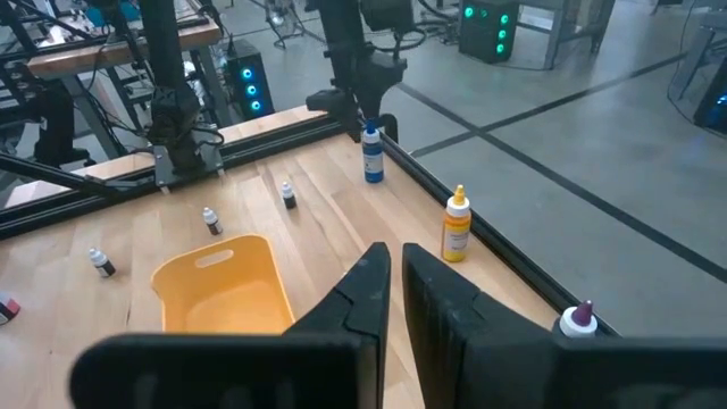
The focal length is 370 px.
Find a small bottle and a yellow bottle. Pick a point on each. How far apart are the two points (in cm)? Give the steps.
Small bottle: at (372, 143), depth ≈ 62.8 cm
Yellow bottle: at (458, 215), depth ≈ 46.3 cm
Gap in the image plane ≈ 15.6 cm
Depth gap = 62.8 - 46.3 = 16.5 cm
Total distance = √(gap in the image plane² + depth gap²) = √(15.6² + 16.5²) = 22.7 cm
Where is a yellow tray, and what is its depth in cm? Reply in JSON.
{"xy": [218, 284], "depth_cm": 48.8}
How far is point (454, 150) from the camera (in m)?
2.251
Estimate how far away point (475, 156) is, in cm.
218.2
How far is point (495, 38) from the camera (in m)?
3.319
